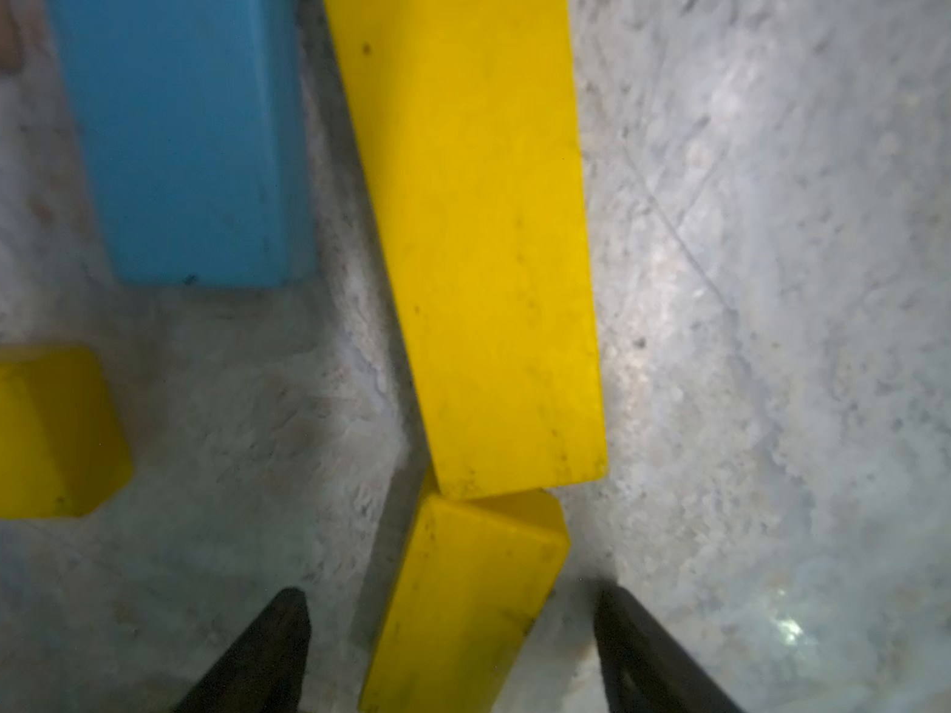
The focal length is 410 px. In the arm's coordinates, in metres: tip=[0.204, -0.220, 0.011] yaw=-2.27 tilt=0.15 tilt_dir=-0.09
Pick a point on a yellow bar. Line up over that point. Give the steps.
Yellow bar: at (456, 74)
Going straight down, the gripper lands at: (452, 598)
Error right in the image ≈ 0.003 m
Error up in the image ≈ 0.095 m
Image right, in the arm's axes = (cos(yaw), sin(yaw)) = (cos(-2.27), sin(-2.27)) = (-0.644, -0.765)
Image up, in the arm's axes = (-sin(yaw), cos(yaw)) = (0.765, -0.644)
Move = error right · image right + error up · image up = 0.003 · (-0.644, -0.765) + 0.095 · (0.765, -0.644) = (0.071, -0.063) m
Goal = tip + move = (0.204, -0.220) + (0.071, -0.063) = (0.275, -0.283) m
Distance to move = √(0.071² + (-0.063)²) = 0.095 m
Already lined up (within 0.02 m)? 0.095 ≥ 0.02, so no
